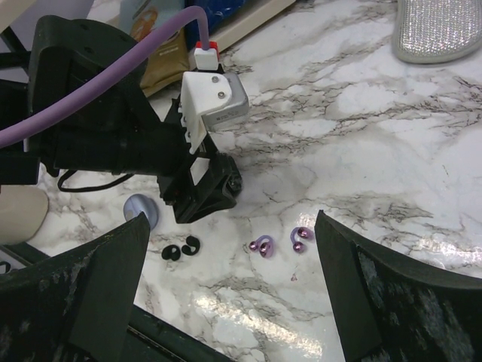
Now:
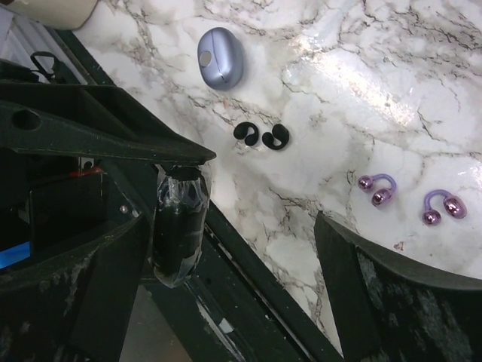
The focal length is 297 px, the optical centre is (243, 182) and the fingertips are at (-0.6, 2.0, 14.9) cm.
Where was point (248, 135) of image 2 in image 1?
[172, 253]
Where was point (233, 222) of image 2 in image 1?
[182, 327]
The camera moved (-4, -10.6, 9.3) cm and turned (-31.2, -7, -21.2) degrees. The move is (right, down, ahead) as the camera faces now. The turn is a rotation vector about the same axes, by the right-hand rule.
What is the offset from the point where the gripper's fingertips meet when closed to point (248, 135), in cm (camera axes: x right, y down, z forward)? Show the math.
In image 1: (172, 253)
Lens distortion: small
With the camera's turn undone = (172, 253) rotated by (31.2, 7, 21.2) degrees = (217, 66)
Shift in y = 66 - 135 = -69 px
Pixels from centre = 66 - 182 = -116 px
Depth = (focal length · move down - pixels from centre · move ahead) / shift = (297 · (-10.6) - (-116) · 9.3) / (-69) = (-3148.2 - (-1078.8)) / (-69) = -2069.4 / (-69) = 30.0 cm
Right of the camera = (x - centre x) · depth / focal length = (248 - 243) · 30.0 / 297 = 0.5 cm
Down from the camera = (y - centre y) · depth / focal length = (135 - 182) · 30.0 / 297 = -4.7 cm
From the fingertips = (right, down, depth) - fingertips = (0.5, -4.7, 30.0) - (-0.6, 2.0, 14.9) = (1.1, -6.7, 15.1) cm
Between the fingers? no
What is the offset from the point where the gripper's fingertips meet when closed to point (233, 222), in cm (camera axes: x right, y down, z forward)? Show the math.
In image 1: (182, 327)
Lens distortion: small
With the camera's turn undone = (182, 327) rotated by (31.2, 7, 21.2) degrees = (208, 136)
Shift in y = 136 - 222 = -86 px
Pixels from centre = 136 - 182 = -46 px
Depth = (focal length · move down - pixels from centre · move ahead) / shift = (297 · (-10.6) - (-46) · 9.3) / (-86) = (-3148.2 - (-427.8)) / (-86) = -2720.4 / (-86) = 31.6 cm
Right of the camera = (x - centre x) · depth / focal length = (233 - 243) · 31.6 / 297 = -1.1 cm
Down from the camera = (y - centre y) · depth / focal length = (222 - 182) · 31.6 / 297 = 4.3 cm
From the fingertips = (right, down, depth) - fingertips = (-1.1, 4.3, 31.6) - (-0.6, 2.0, 14.9) = (-0.5, 2.3, 16.7) cm
Between the fingers? no
